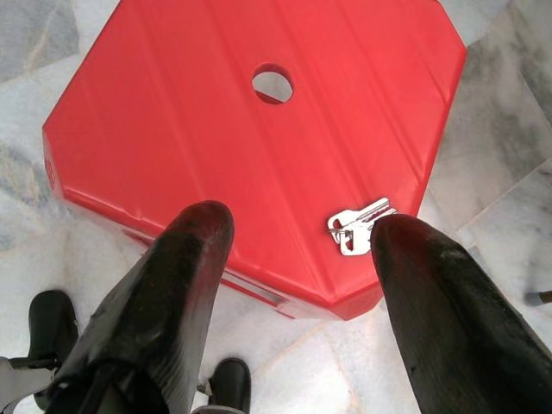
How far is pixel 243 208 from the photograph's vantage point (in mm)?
236

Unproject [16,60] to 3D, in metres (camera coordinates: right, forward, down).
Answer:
(-0.519, 0.691, -0.288)

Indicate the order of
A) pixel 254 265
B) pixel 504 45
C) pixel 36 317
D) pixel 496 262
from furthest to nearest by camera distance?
pixel 504 45 → pixel 496 262 → pixel 36 317 → pixel 254 265

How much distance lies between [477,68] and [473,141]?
17.9 cm

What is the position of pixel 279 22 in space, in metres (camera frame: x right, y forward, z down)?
(0.002, 0.270, -0.142)

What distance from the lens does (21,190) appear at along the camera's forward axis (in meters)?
0.634

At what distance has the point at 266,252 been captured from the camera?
0.232 meters

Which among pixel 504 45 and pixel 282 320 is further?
pixel 504 45

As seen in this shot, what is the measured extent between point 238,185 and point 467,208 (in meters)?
0.636

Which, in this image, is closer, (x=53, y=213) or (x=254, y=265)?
(x=254, y=265)

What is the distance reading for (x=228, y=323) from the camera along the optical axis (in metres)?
0.618

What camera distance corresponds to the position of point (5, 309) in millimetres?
591

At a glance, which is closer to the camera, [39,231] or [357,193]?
[357,193]

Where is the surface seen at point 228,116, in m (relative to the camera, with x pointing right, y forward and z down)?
(-0.034, 0.248, -0.063)

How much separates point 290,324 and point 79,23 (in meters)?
0.740

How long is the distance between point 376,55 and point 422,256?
245 mm

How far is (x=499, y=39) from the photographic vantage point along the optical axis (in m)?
0.801

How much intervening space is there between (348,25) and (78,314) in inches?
24.20

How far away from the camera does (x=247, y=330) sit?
2.030ft

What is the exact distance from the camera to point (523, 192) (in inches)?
28.80

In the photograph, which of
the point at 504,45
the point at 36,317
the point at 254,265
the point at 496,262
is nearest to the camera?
the point at 254,265

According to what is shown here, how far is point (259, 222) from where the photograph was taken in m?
0.236

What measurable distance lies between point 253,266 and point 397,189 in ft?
0.377
